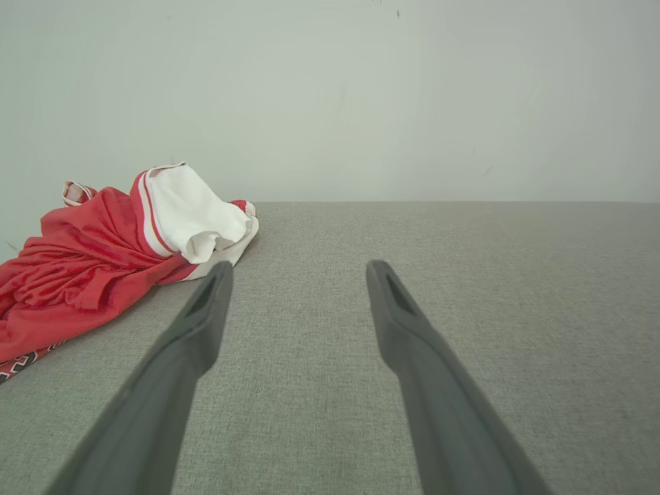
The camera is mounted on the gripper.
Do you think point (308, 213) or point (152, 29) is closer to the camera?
point (308, 213)
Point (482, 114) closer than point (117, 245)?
no
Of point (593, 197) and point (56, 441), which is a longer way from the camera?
point (593, 197)
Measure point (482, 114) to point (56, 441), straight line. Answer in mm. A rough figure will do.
696 mm
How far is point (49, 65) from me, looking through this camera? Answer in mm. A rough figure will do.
546 mm
